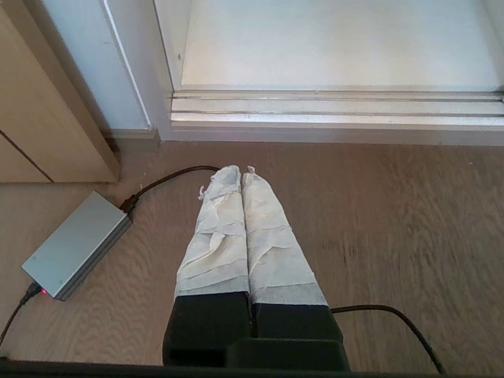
7 centimetres of clearance, enough for the brick? (yes/no)
Answer: No
In the real world, how long is the brick? I need it in centimeters. A rough figure will do. Say it as you would aloud.
Answer: Twenty-one centimetres
Quick one: depth of the brick? I need it in centimeters. A rough figure will do. Say it as you would aloud.
Answer: Seventy-one centimetres
